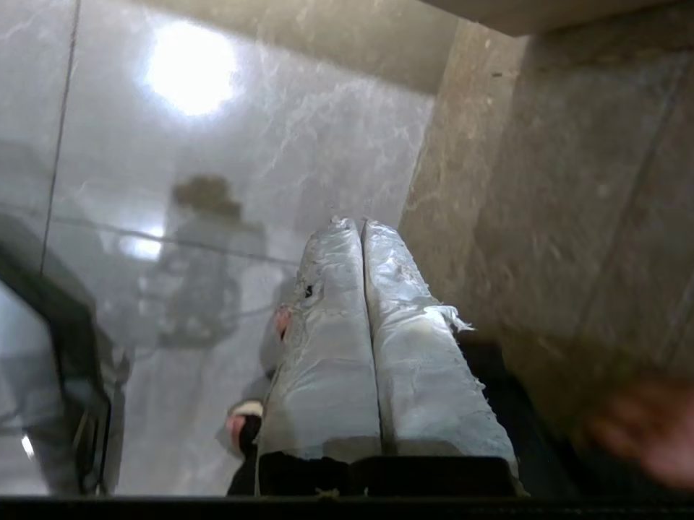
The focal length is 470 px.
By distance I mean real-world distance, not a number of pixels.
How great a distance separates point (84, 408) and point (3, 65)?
47.5 cm

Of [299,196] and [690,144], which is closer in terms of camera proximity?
[690,144]

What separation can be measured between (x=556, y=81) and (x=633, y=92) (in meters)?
0.110

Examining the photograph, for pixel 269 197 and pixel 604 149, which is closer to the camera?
pixel 604 149

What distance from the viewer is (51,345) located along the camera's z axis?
552 mm

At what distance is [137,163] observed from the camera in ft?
2.257

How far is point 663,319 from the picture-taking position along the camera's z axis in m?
0.377

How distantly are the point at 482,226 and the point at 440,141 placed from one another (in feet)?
0.682

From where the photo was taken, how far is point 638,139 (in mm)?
424

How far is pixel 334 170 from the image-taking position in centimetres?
78.5

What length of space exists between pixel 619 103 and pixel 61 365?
68.5cm

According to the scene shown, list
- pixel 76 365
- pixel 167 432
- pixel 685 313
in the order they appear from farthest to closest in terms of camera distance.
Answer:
pixel 167 432 → pixel 76 365 → pixel 685 313

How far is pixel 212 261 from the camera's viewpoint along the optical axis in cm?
76.3

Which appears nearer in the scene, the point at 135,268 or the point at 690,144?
the point at 690,144

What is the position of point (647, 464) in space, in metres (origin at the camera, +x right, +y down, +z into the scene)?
(0.187, 0.128, 0.301)

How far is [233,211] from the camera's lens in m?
0.752

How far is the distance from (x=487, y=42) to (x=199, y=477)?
87.1 cm

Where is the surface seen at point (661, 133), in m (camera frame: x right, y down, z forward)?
(0.262, -0.106, 0.406)

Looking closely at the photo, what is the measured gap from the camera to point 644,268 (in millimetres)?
400

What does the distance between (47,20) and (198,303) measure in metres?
0.460

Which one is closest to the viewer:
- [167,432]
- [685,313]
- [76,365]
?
[685,313]

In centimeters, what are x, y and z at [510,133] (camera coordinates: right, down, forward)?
(20.1, -15.7, 59.5)

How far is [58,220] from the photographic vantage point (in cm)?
67.5
